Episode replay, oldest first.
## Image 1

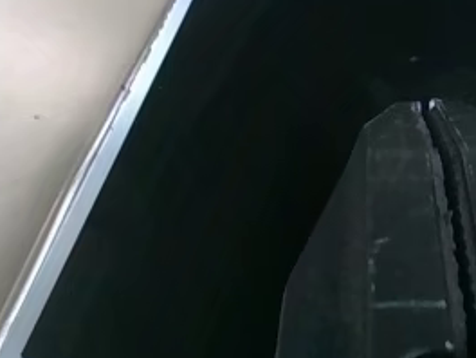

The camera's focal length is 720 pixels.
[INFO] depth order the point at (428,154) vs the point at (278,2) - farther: the point at (278,2)
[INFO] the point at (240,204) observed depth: 10.6 centimetres
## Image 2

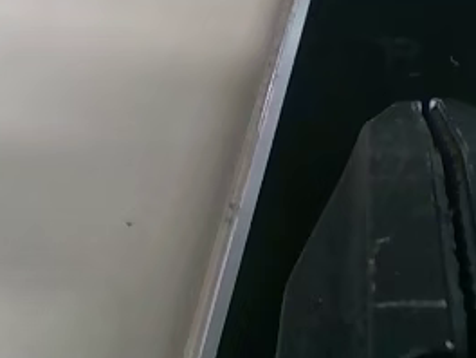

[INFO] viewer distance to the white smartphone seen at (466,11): 10.8 centimetres
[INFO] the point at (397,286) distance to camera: 6.1 centimetres
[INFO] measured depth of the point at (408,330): 5.8 centimetres
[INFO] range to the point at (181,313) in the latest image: 10.6 centimetres
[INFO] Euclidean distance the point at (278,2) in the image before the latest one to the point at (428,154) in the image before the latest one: 5.8 centimetres
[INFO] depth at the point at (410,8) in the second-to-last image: 11.5 centimetres
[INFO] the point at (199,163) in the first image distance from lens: 11.1 centimetres
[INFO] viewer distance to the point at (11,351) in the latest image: 11.1 centimetres
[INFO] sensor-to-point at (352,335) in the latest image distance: 5.9 centimetres
